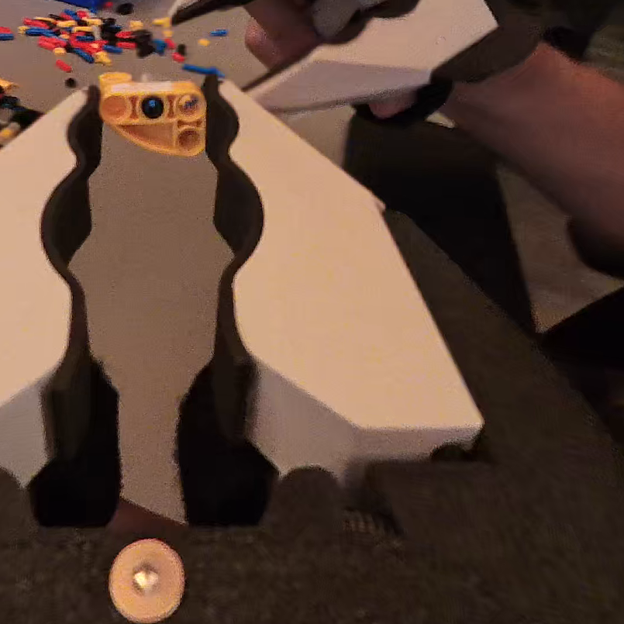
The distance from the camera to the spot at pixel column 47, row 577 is 0.053 m.
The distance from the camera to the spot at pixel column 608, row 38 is 3.698 m.
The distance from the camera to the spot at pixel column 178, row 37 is 0.510 m.
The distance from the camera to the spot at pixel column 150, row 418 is 0.251 m.
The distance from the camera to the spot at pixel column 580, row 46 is 1.047 m.
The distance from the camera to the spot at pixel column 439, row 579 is 0.061 m.
